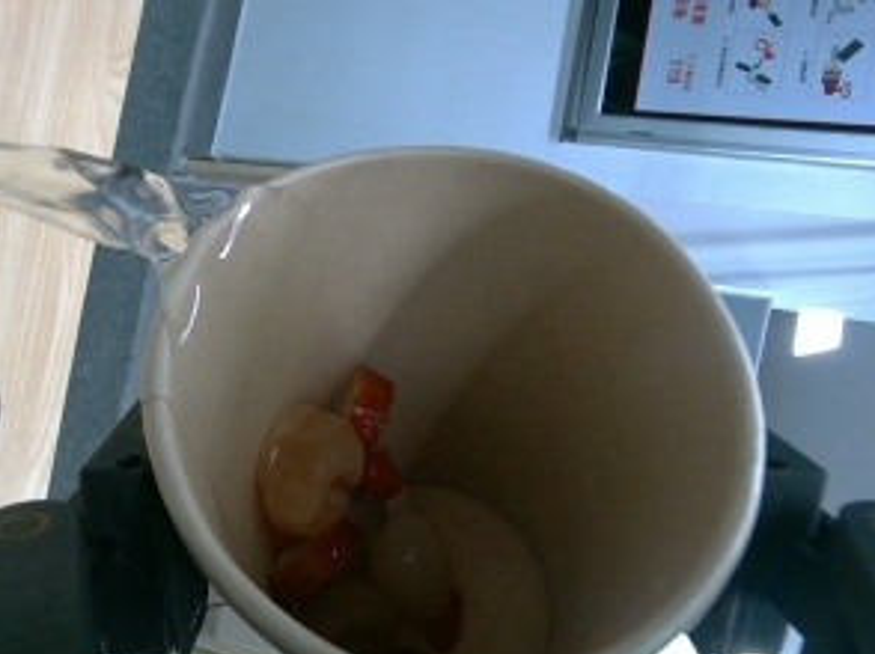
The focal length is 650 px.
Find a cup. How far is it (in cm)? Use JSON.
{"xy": [447, 266], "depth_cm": 11.4}
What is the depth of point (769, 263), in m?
1.61
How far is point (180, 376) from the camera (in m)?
0.08
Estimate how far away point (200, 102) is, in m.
1.62
